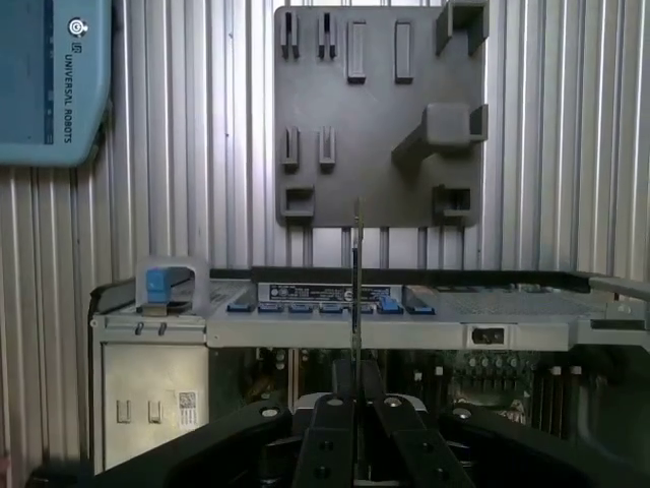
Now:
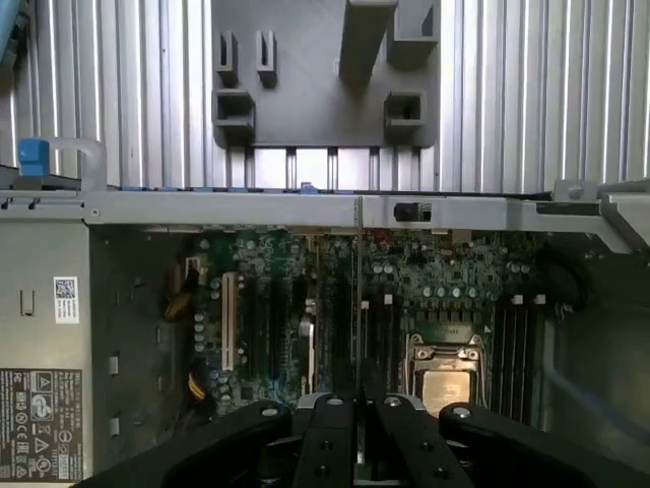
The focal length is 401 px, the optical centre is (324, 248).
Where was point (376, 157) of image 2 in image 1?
[423, 234]
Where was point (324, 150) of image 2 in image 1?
[376, 229]
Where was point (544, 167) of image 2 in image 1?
[577, 243]
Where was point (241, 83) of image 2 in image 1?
[301, 170]
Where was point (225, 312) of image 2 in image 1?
[291, 381]
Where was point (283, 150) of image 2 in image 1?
[339, 229]
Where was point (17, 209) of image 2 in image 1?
[149, 335]
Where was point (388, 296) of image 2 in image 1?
[439, 368]
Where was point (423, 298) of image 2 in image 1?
[468, 367]
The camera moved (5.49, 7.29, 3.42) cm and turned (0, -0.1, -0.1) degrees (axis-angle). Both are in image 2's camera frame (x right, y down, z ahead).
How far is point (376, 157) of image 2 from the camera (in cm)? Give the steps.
Same point in image 1: (423, 234)
Lens distortion: small
Corrected for the turn = (423, 234) rotated by (0, 0.1, 0.1) degrees = (424, 234)
Parallax in y = 234 - 157 = 77 px
Pixels from centre = 234 - 248 = -14 px
Depth = (focal length * move down - pixels from centre * move ahead) / parallax = (401 * 7.29 - (-14) * 3.42) / 77 = (2923.29 - (-47.88)) / 77 = 2971.17 / 77 = 38.6 cm
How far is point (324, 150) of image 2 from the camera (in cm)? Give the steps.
Same point in image 1: (376, 229)
Lens distortion: small
Corrected for the turn = (376, 229) rotated by (0, 0.1, 0.1) degrees = (377, 229)
Parallax in y = 229 - 150 = 79 px
Pixels from centre = 229 - 248 = -19 px
Depth = (focal length * move down - pixels from centre * move ahead) / parallax = (401 * 7.29 - (-19) * 3.42) / 79 = (2923.29 - (-64.98)) / 79 = 2988.27 / 79 = 37.8 cm
